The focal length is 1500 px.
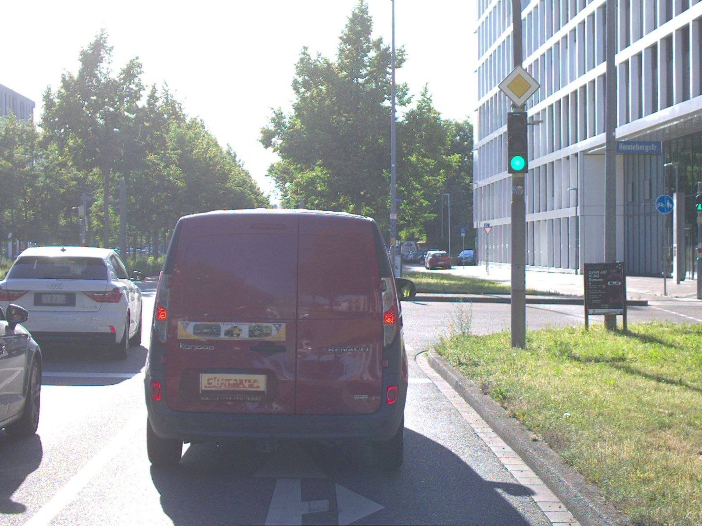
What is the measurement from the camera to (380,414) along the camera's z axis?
958 cm

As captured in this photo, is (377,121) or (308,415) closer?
(308,415)

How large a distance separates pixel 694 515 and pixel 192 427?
3.34 meters

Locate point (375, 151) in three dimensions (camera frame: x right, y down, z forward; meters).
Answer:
(1.04, -4.64, 62.85)

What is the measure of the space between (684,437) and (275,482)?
3217mm

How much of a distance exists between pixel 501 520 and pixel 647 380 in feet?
23.7

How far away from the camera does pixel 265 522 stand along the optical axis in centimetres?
850

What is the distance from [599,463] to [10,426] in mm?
4024

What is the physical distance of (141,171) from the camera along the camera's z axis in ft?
222

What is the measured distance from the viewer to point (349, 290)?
954cm

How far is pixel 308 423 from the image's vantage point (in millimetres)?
9481

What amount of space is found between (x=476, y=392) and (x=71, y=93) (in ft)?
177

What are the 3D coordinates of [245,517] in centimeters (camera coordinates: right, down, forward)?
(-61, 145, 861)

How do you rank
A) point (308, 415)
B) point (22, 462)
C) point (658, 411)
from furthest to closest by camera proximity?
point (658, 411) > point (22, 462) > point (308, 415)

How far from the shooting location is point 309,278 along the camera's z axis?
952 cm

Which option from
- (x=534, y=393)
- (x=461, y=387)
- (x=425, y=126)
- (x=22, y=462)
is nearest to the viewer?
(x=22, y=462)

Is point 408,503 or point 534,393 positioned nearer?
point 408,503

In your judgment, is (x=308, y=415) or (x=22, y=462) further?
(x=22, y=462)

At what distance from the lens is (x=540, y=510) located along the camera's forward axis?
29.6ft

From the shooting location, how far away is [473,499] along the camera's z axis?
9.37 meters

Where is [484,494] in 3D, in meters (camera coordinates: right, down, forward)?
(0.85, 1.47, 9.62)

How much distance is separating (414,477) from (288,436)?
1095mm

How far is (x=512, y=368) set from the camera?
1660 cm
